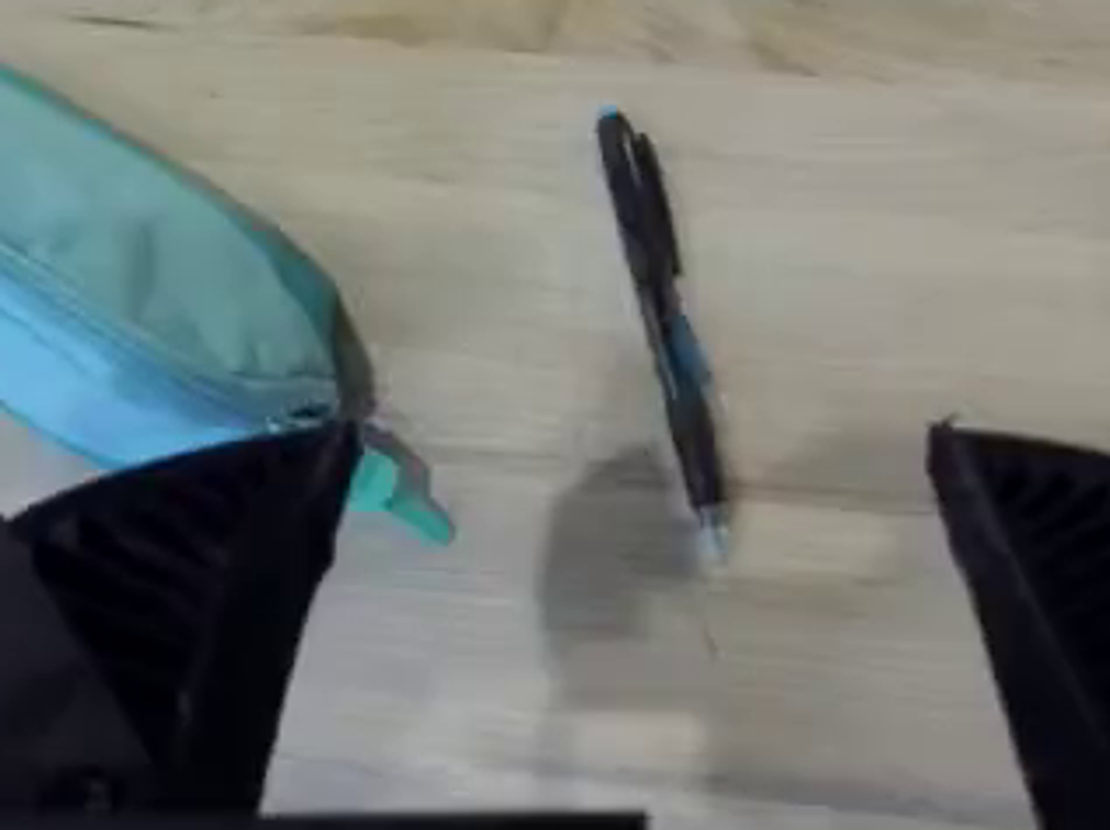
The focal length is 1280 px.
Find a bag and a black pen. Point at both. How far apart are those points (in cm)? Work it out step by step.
Bag: pixel (68, 267), depth ≈ 33.4 cm
Black pen: pixel (628, 152), depth ≈ 40.8 cm
Gap in the image plane ≈ 15.1 cm
Depth gap = 40.8 − 33.4 = 7.4 cm
Total distance = √(gap in the image plane² + depth gap²) = √(15.1² + 7.4²) = 16.8 cm
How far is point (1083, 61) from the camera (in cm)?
40.8
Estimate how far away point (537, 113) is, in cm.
42.0
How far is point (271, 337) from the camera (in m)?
0.364
